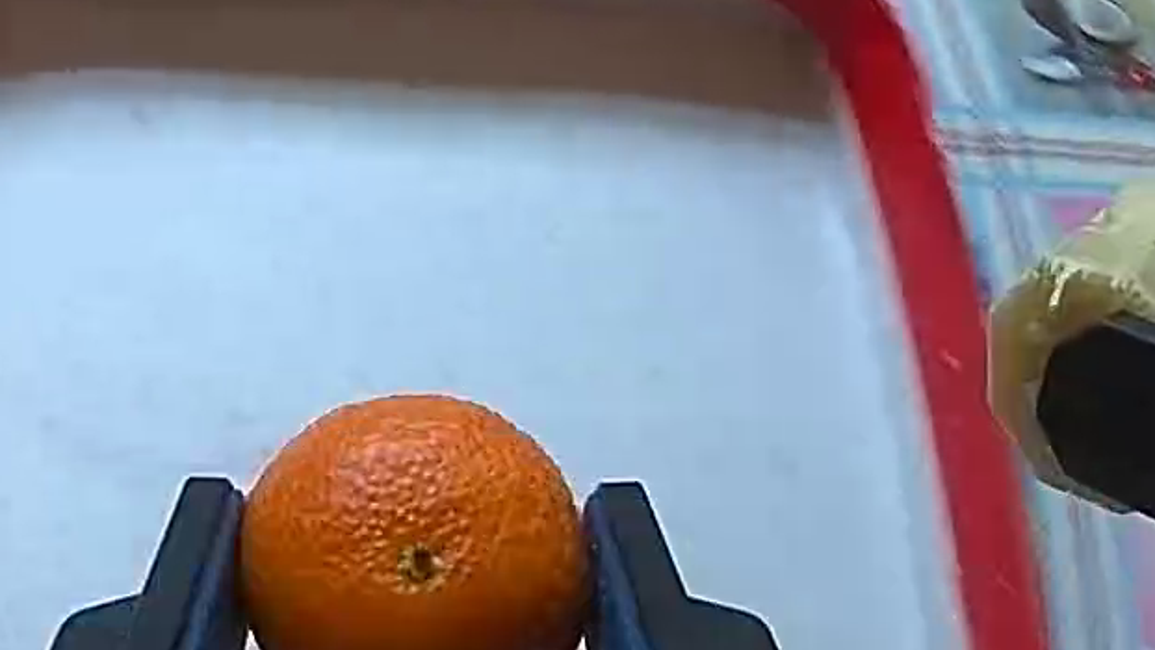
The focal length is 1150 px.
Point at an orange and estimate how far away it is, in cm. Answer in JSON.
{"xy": [411, 539], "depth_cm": 9.9}
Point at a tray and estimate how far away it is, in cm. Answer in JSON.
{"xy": [164, 171], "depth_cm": 21.3}
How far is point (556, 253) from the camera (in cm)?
21.2
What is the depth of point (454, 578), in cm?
9.8
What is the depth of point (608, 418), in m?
0.195
